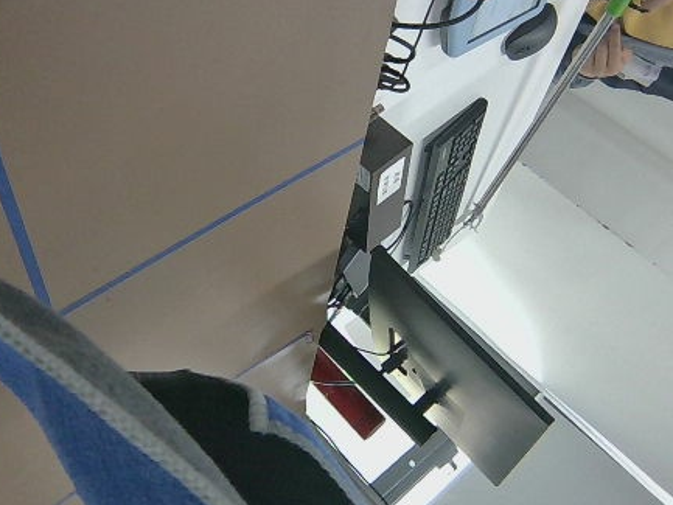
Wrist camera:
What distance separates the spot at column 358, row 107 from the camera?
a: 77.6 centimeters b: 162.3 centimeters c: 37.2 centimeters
a
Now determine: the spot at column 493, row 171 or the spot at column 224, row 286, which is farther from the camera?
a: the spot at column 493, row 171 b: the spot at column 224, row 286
a
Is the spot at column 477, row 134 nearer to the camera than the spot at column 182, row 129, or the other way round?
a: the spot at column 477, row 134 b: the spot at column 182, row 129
b
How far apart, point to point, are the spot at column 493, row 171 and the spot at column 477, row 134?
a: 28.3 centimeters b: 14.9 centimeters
a
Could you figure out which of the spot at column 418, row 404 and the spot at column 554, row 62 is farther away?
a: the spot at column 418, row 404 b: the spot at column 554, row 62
b
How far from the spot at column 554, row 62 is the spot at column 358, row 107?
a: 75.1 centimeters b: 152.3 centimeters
a
